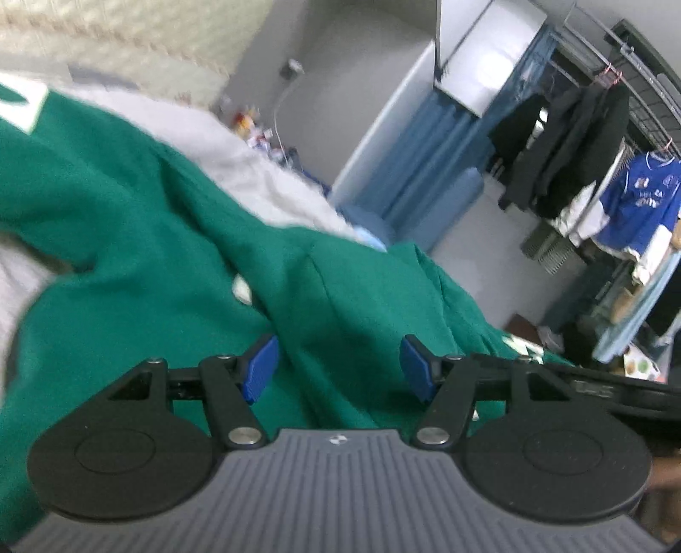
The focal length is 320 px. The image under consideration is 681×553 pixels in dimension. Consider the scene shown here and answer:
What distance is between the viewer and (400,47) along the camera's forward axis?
1.12 metres

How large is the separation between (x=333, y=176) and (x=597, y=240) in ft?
4.67

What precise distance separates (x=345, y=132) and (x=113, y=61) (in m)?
1.00

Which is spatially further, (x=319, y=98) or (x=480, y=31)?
(x=480, y=31)

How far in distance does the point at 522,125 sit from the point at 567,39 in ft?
3.40

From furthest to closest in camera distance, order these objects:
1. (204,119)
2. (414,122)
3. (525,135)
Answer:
(414,122) → (525,135) → (204,119)

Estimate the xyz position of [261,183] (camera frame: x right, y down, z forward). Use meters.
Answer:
(-0.152, -0.154, 0.553)

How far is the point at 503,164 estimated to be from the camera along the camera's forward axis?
5.352 ft

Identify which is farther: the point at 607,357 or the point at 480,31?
the point at 480,31

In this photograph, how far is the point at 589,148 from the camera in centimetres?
99.2

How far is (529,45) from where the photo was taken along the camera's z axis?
1.52m

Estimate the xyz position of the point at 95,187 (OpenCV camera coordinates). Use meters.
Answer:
(-0.181, -0.059, 0.173)

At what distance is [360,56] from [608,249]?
4.948ft

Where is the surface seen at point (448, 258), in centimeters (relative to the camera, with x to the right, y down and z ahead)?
(71.3, -7.3, 216.3)

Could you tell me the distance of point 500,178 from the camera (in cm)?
171.4

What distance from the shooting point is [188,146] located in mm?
406

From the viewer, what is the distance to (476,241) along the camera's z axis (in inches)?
82.05

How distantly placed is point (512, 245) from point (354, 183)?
1.23m

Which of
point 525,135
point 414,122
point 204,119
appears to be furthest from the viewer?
point 414,122

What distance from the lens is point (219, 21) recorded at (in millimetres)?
624

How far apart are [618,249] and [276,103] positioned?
5.792 ft

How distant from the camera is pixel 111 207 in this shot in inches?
7.26

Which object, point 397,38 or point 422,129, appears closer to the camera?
point 397,38
